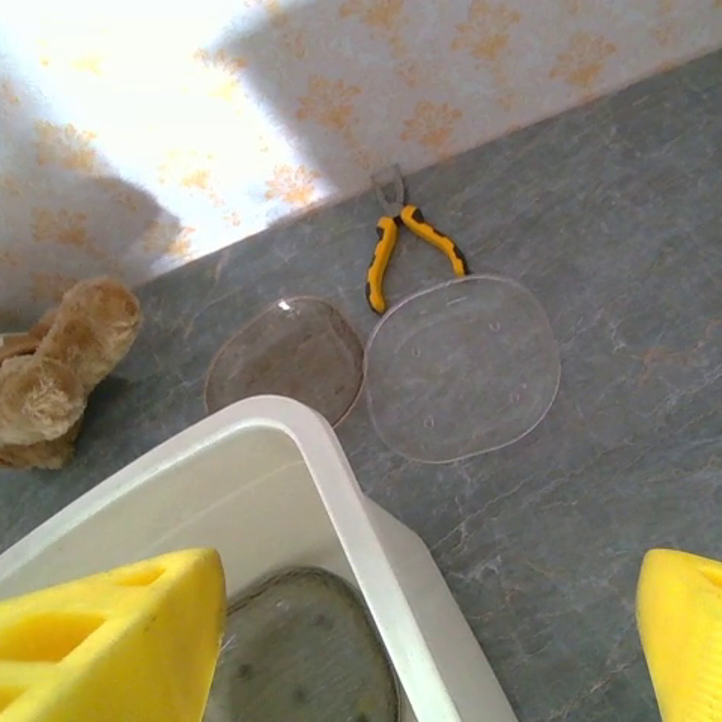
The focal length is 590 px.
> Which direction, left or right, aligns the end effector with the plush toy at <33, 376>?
The side of the gripper that the plush toy at <33, 376> is on is the left.
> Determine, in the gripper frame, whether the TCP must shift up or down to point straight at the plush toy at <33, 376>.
In the tool frame, the vertical direction toward the plush toy at <33, 376> is down.
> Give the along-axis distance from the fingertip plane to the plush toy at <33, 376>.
In the pointing direction, the distance still to close between the jaws and the plush toy at <33, 376> is 0.313 m.
